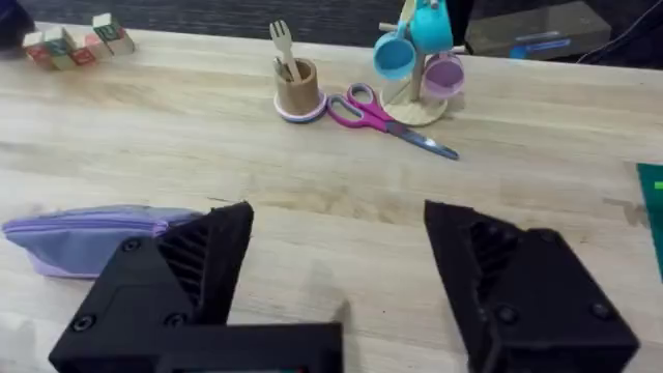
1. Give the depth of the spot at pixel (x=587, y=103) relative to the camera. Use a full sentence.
The image puts the spot at pixel (x=587, y=103) at a depth of 55.3 centimeters.
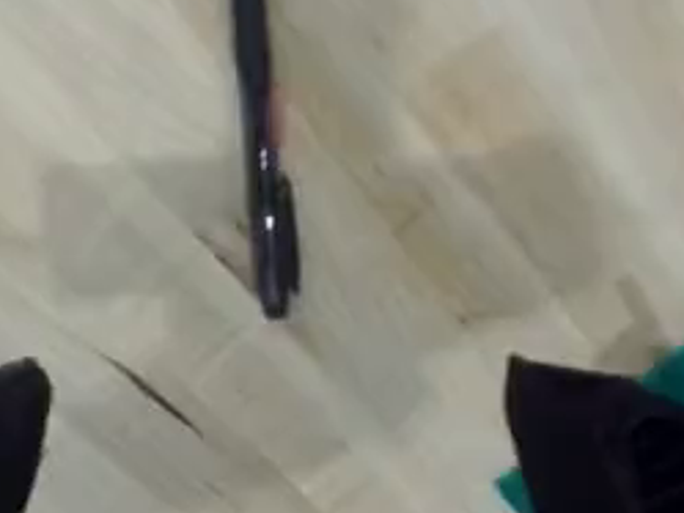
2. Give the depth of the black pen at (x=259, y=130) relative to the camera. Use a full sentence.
The image puts the black pen at (x=259, y=130) at a depth of 36.2 centimeters.
